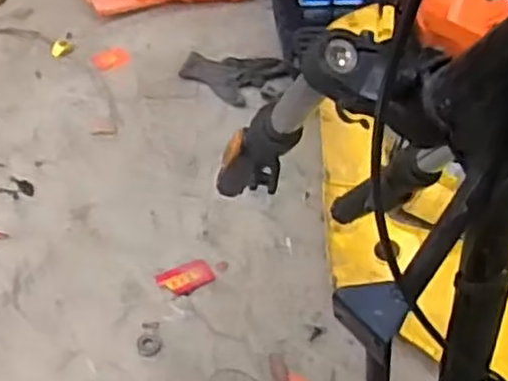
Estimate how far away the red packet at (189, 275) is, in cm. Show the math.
Edges: (161, 288), (212, 268)
Physical span ≈ 8.4 cm
Apparent span = √((212 - 161)² + (288 - 268)²) = 55 px
Focal length ≈ 730 px
Distance from the camera = focal length × physical span / apparent span = 730 × 8.4 / 55 = 111.5 cm
